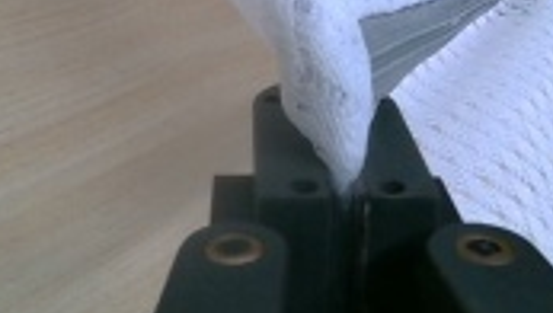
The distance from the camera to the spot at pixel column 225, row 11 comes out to 18.6cm.
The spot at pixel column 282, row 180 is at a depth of 8.5cm.
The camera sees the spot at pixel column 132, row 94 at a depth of 16.2cm.
